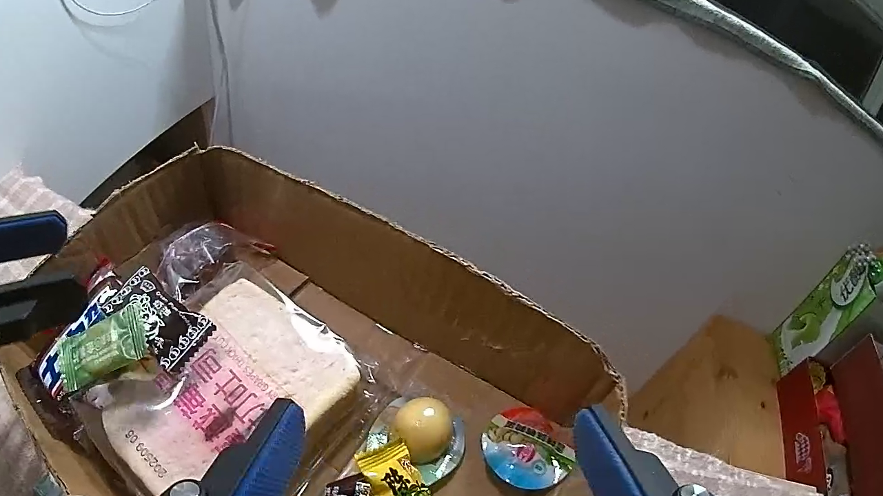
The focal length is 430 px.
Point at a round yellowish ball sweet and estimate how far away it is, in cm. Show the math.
Location: (424, 419)
Opposite edges: (403, 403), (445, 452)
Apparent size = sqrt((445 - 403)^2 + (452 - 403)^2) = 65 px
Physical size: about 2.7 cm
Distance = focal length * physical size / apparent size = 430 * 2.7 / 65 = 17.9 cm
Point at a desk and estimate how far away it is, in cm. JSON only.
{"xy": [702, 377], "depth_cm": 60.4}
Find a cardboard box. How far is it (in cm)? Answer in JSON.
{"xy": [405, 245], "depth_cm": 18.9}
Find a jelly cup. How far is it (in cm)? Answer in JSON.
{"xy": [526, 446], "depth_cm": 16.9}
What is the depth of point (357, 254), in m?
0.205
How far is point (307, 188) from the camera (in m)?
0.199
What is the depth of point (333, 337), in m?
0.183
